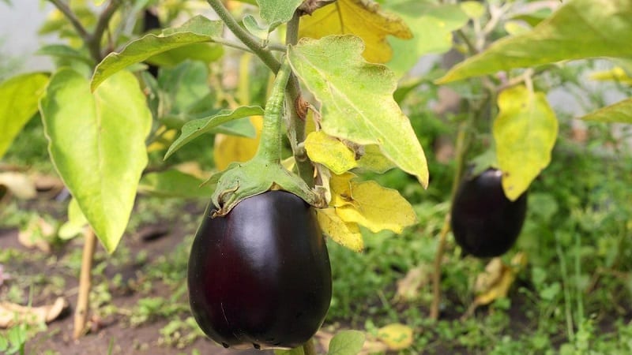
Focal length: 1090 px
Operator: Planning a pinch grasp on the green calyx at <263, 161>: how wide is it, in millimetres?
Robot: 71 millimetres
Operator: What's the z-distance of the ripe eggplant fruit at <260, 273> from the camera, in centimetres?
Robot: 75 centimetres
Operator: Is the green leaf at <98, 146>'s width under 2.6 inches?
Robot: no
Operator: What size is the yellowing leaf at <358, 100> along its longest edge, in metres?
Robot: 0.13 metres
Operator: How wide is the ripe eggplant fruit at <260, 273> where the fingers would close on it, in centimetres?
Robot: 10 centimetres
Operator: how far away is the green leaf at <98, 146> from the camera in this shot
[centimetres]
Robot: 100 centimetres
